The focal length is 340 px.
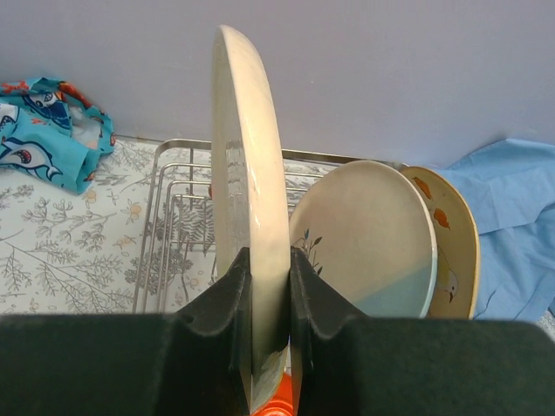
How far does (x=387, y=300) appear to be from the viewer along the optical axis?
0.914ft

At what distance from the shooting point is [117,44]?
0.38m

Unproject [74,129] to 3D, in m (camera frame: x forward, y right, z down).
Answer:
(0.468, -0.279, -0.108)

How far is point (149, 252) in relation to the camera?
40.7 centimetres

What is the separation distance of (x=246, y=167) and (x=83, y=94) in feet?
1.40

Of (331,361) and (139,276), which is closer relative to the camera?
(331,361)

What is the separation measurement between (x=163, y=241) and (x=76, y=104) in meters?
0.22

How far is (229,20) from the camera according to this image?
0.36 metres

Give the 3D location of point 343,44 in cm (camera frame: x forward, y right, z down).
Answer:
(39.2, 7.5, -18.8)

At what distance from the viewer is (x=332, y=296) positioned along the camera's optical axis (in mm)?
91

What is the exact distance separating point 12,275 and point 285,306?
37.9cm

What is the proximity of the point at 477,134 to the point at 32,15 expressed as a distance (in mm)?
601

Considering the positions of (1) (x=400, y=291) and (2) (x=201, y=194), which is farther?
(2) (x=201, y=194)

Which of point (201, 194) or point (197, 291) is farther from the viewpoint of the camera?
point (201, 194)

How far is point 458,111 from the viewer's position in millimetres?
488

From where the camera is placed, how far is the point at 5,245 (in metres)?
0.38

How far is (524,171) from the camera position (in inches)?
21.31

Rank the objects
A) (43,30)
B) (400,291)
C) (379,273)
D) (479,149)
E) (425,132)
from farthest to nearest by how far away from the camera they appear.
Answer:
1. (479,149)
2. (425,132)
3. (43,30)
4. (379,273)
5. (400,291)

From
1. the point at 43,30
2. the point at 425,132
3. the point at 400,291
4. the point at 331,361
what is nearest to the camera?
the point at 331,361

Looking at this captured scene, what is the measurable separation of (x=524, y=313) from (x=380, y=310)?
0.34 meters

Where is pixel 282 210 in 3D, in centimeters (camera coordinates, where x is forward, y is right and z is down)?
(11.8, 0.2, 0.1)

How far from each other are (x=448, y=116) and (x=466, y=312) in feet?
1.09

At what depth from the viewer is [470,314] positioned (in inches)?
10.43
